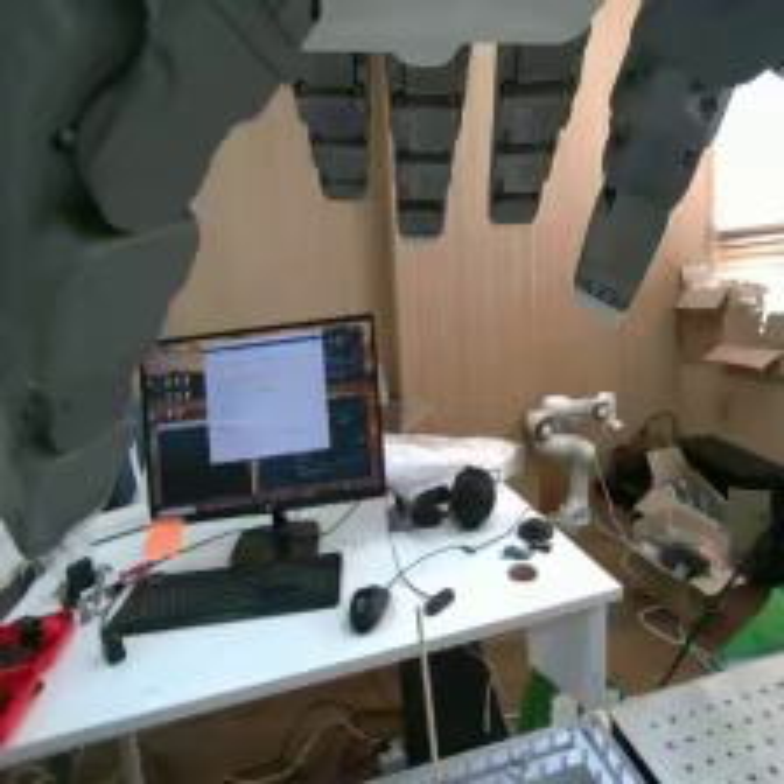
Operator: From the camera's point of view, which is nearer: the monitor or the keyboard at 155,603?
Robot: the keyboard
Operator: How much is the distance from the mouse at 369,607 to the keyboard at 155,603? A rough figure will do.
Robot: around 420 millimeters
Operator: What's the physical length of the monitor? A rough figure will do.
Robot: around 515 millimeters
